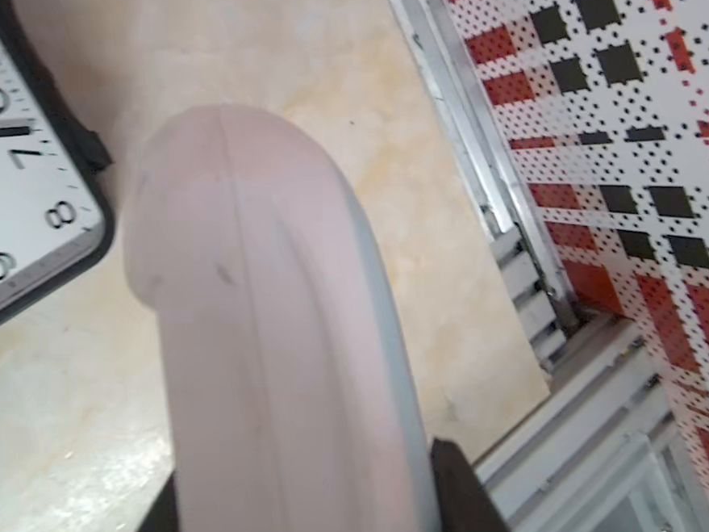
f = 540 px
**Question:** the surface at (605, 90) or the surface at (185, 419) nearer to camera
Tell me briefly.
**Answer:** The surface at (185, 419), it seems.

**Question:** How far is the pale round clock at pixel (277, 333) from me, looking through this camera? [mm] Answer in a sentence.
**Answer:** It's roughly 71 millimeters from the lens.

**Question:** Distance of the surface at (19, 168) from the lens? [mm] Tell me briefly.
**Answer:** Roughly 200 millimeters.

